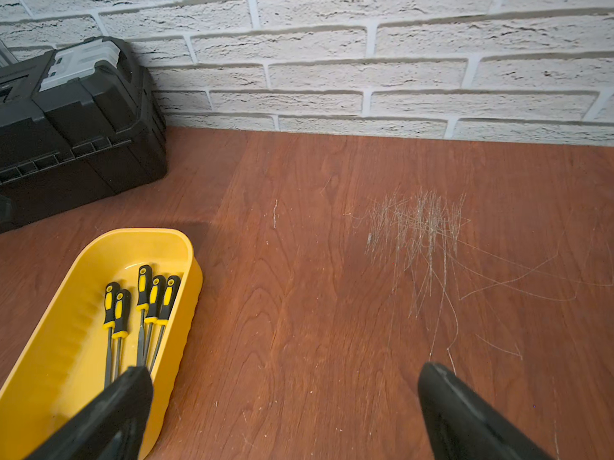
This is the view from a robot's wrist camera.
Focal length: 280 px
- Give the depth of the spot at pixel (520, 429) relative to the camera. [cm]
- That's 27.4 centimetres.
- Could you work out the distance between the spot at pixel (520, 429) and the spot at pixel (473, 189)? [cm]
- 27.0 centimetres or so.
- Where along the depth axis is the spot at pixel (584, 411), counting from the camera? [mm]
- Estimated at 277 millimetres.
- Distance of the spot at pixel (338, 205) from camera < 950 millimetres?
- Yes
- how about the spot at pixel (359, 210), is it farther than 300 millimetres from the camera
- Yes
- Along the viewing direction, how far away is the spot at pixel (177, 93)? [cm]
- 55.0 centimetres.
